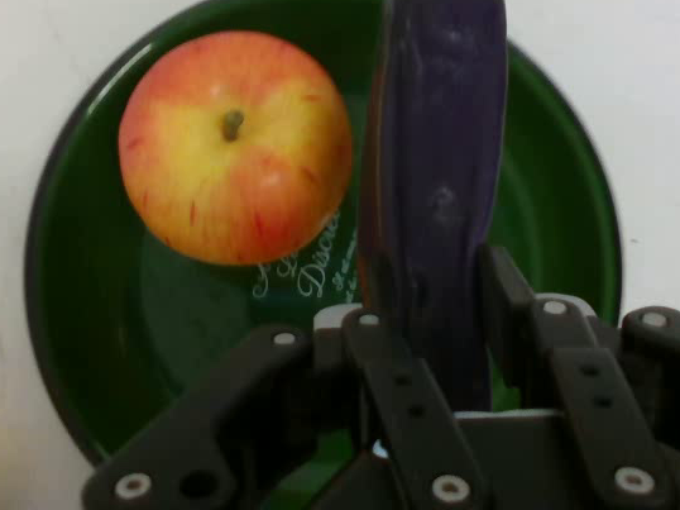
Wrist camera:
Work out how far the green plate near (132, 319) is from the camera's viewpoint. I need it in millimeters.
Measured from the camera, the green plate near (132, 319) is 311mm away.
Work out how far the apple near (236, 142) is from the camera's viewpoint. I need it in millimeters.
Measured from the camera, the apple near (236, 142) is 248mm away.
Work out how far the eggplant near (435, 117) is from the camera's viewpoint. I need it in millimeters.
Measured from the camera, the eggplant near (435, 117) is 189mm away.
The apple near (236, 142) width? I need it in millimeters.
Side to side, the width of the apple near (236, 142) is about 78mm.
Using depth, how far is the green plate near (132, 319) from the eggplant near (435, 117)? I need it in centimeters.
The distance from the green plate near (132, 319) to the eggplant near (435, 117) is 17cm.
